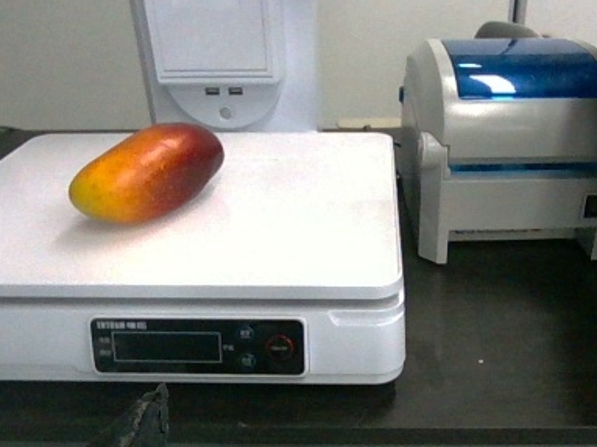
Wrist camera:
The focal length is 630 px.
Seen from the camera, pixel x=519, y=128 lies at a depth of 50 cm.
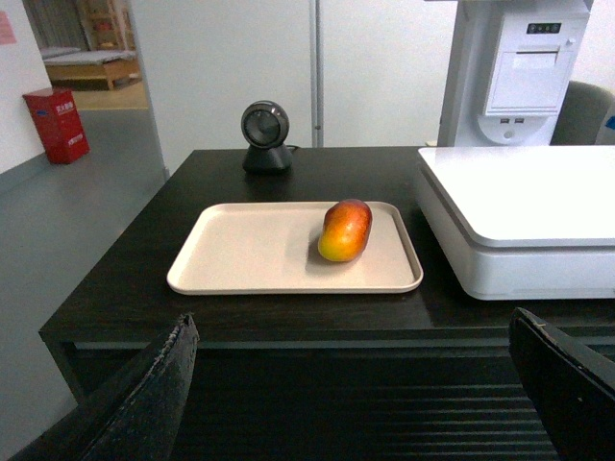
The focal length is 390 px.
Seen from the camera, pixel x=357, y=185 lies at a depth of 70 cm.
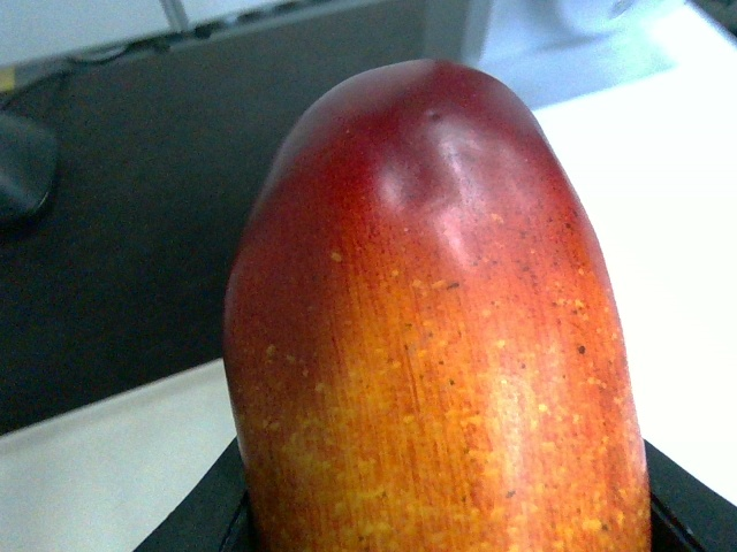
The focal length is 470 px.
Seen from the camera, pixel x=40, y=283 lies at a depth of 32 cm.
